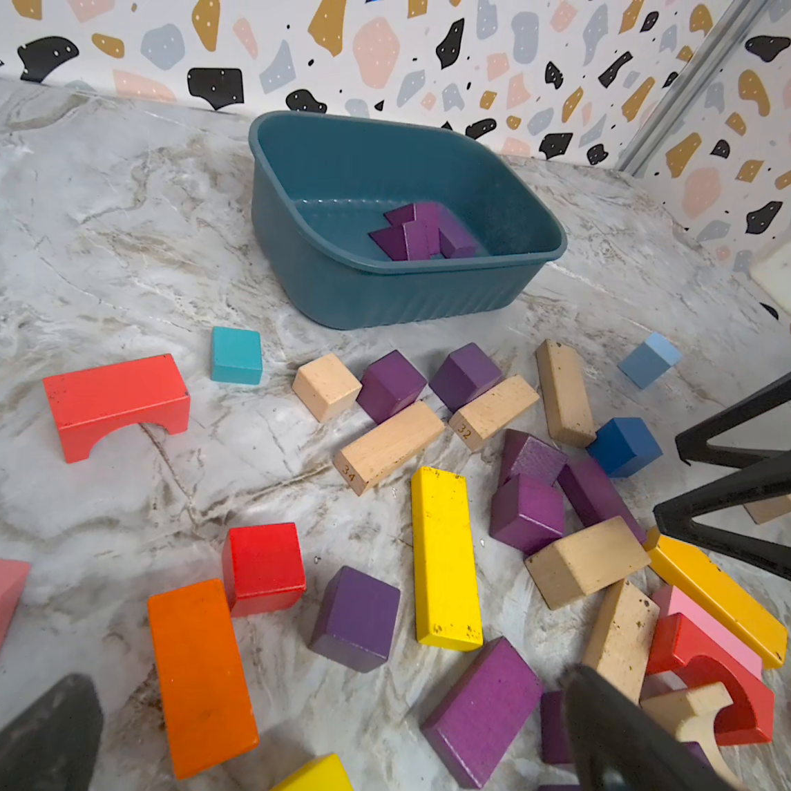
Width-wise, the orange block located at <199, 666> comes in at 2.9 cm.
Measured from the camera, the purple bar located at <471, 729> is 19.8 cm away.
Between the teal storage bin located at <342, 170> and the bright blue wooden cube located at <623, 450>, the lens is nearest to the bright blue wooden cube.
